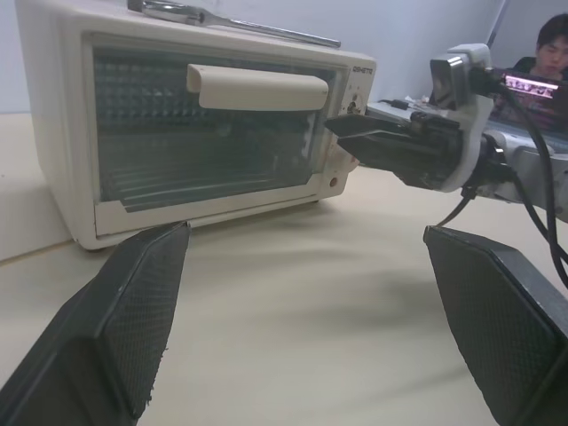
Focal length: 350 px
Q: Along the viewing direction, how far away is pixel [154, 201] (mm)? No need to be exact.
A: 287 mm
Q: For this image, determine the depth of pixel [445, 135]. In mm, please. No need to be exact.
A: 283 mm
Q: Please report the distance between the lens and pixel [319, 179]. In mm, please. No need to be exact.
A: 395 mm
